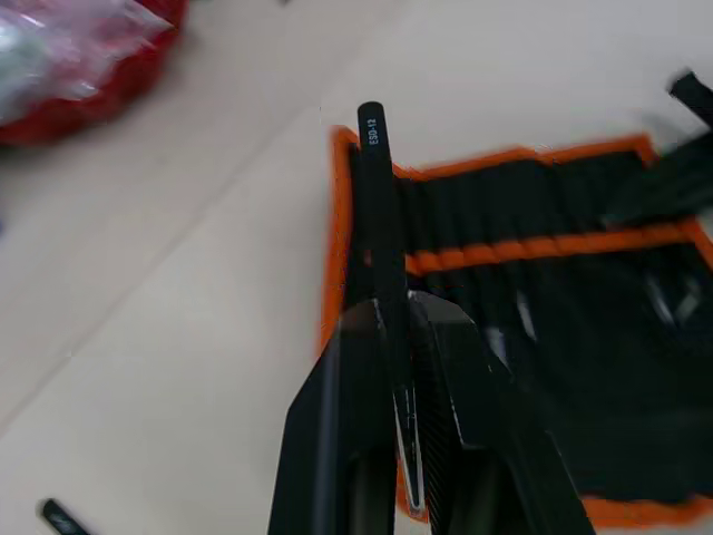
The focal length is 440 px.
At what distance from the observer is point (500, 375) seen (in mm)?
67

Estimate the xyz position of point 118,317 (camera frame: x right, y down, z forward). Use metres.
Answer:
(-0.139, 0.030, 0.255)

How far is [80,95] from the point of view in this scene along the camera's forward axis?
31.0 cm

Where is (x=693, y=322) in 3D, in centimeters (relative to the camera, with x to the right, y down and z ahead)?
(15.6, 2.6, 20.1)

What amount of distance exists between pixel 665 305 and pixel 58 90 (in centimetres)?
39.4

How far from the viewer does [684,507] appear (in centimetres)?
16.1

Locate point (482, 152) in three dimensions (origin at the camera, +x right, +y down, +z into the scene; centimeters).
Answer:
(7.8, -7.0, 27.2)

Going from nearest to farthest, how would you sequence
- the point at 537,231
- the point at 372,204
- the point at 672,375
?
the point at 372,204 → the point at 672,375 → the point at 537,231

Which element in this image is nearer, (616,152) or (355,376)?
(355,376)

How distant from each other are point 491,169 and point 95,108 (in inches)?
11.05

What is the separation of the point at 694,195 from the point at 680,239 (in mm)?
23

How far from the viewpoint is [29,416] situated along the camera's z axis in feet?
0.763

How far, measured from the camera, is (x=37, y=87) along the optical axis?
0.972 feet

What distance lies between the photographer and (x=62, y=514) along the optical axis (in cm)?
20.2

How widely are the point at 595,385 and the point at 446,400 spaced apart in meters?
0.160

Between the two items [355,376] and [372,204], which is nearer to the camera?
[355,376]

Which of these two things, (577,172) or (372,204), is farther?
(577,172)

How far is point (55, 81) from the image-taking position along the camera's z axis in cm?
30.2

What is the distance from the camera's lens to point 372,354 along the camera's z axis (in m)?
0.070

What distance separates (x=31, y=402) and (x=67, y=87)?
214mm

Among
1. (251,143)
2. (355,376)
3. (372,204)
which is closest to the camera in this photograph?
(355,376)

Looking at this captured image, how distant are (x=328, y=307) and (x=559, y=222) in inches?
5.34

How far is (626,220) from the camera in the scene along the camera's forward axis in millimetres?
231
